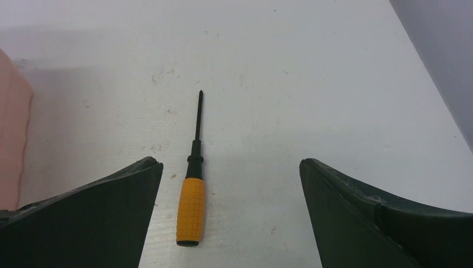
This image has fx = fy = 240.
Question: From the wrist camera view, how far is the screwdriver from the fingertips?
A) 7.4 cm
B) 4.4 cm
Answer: A) 7.4 cm

